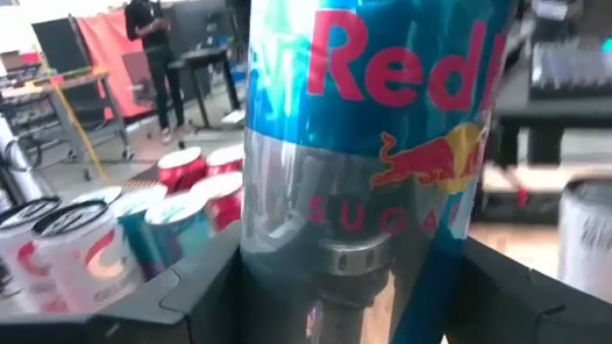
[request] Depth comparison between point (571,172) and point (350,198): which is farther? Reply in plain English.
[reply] I think point (571,172).
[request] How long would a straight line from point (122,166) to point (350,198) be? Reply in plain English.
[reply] roughly 4220 millimetres
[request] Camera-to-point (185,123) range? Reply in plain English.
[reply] The camera is 4777 millimetres from point (185,123).
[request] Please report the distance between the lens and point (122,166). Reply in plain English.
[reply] About 3841 millimetres.
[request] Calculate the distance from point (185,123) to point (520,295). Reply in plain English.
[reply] About 5007 millimetres apart.
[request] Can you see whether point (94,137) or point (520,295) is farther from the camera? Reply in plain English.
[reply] Looks like point (94,137).
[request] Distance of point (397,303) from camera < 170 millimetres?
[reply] Yes
